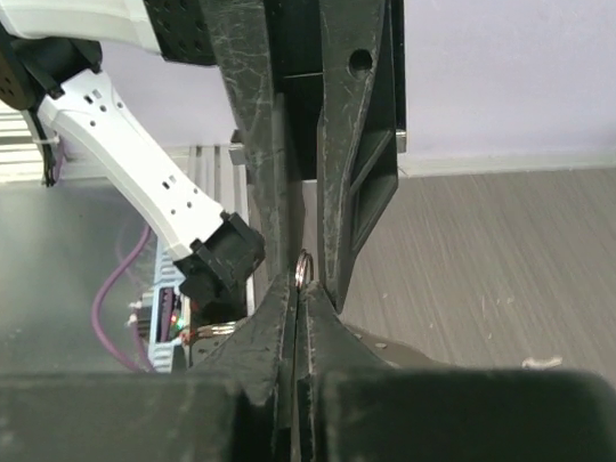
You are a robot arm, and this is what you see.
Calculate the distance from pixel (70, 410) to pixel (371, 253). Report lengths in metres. It comes to 0.665 m.
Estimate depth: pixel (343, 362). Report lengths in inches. Pixel (343, 362) sits about 3.3 in away.
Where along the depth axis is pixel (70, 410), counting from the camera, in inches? Around 1.3 in.
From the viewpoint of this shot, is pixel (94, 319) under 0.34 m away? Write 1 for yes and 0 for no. 0
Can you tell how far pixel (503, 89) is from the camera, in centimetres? The depth is 79.6 cm.
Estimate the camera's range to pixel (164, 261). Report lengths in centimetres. About 66.1 cm.
